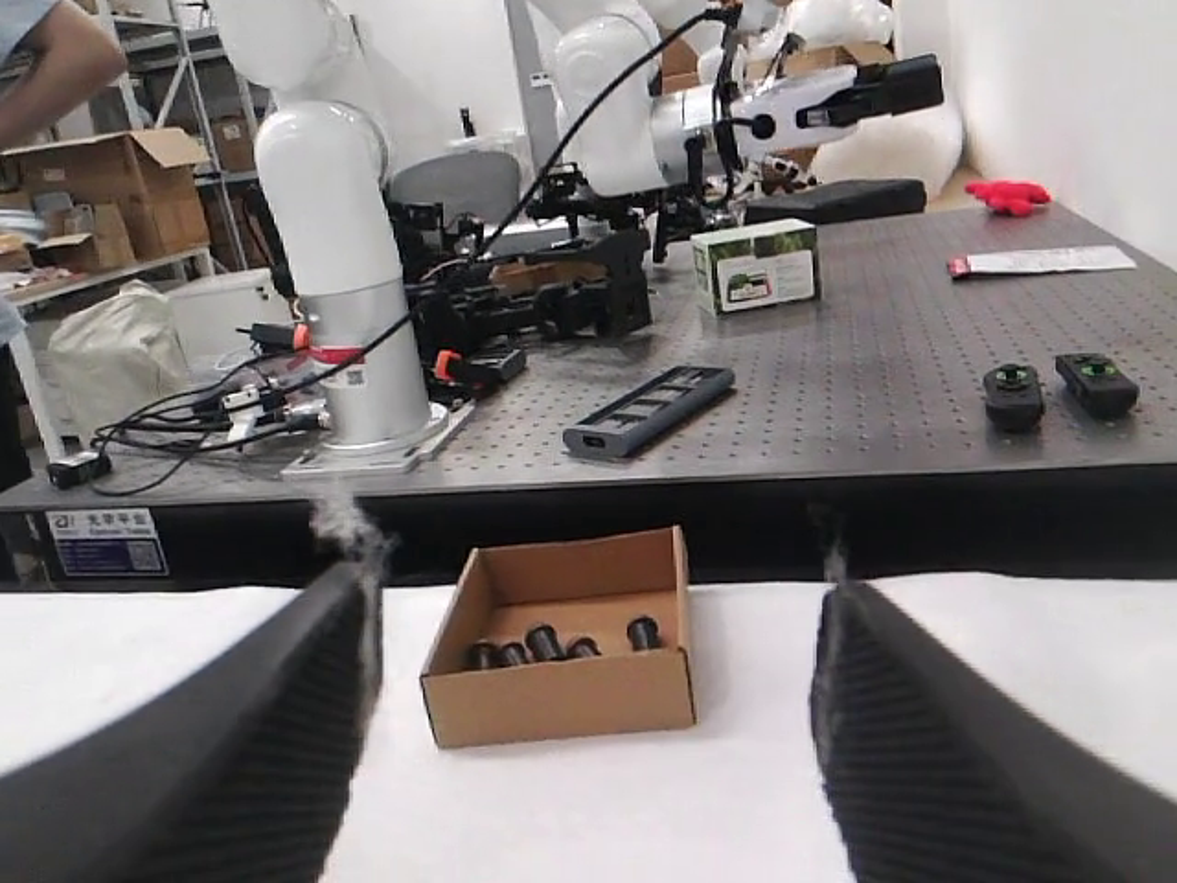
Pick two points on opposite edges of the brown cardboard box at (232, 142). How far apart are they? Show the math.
Physical size ≈ 31.1 cm
Edges: (227, 118), (240, 172)
Size in the image = sqrt((240 - 227)^2 + (172 - 118)^2) = 56 px
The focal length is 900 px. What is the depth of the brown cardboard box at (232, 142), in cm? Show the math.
Depth = focal length * physical size / size in the image = 900 * 31.1 / 56 = 499.8 cm
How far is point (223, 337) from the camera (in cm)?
380.3
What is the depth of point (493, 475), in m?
0.742
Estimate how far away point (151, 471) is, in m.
0.880
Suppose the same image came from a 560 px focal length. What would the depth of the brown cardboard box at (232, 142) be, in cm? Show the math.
Depth = focal length * physical size / size in the image = 560 * 31.1 / 56 = 311.0 cm
